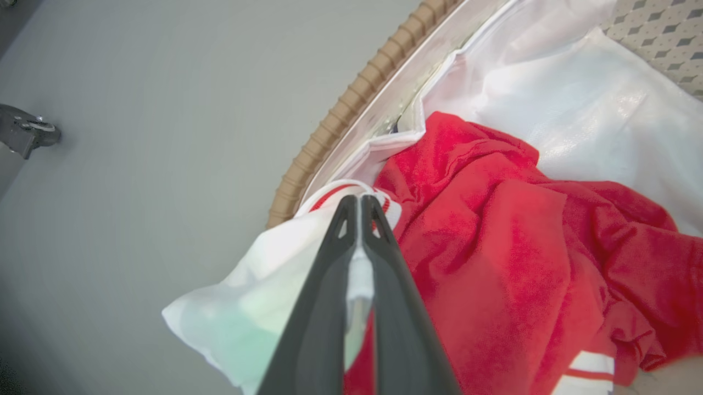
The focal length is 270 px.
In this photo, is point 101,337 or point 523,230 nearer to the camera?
point 523,230

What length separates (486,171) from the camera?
6.34 inches

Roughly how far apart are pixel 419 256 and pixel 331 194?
50 mm

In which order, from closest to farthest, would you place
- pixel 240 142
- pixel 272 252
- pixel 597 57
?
1. pixel 272 252
2. pixel 597 57
3. pixel 240 142

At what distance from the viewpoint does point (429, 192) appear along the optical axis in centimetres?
15.4

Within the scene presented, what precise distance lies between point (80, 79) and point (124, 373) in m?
0.370

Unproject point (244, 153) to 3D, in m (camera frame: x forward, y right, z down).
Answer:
(0.289, -0.116, -0.037)

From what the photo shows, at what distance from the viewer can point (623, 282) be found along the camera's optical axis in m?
0.163

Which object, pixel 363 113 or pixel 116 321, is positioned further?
pixel 116 321

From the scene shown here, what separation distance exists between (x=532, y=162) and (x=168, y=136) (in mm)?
360

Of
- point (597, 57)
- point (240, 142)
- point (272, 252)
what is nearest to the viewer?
point (272, 252)

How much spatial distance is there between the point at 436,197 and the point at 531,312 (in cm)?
6.9

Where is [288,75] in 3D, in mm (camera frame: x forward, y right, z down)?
(283, -67, -120)

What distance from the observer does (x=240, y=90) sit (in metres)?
0.289

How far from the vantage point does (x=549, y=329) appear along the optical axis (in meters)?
0.105

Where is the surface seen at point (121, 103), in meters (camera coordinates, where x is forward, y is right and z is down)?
(0.305, -0.273, -0.099)

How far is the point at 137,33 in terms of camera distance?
303mm

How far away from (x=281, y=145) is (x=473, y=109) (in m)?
0.188

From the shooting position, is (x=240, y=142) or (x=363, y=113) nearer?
(x=363, y=113)

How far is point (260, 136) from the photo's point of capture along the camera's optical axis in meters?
0.287

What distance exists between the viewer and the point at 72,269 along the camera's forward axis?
0.315 metres

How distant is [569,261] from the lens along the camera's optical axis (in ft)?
0.405

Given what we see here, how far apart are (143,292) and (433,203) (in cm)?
35.2
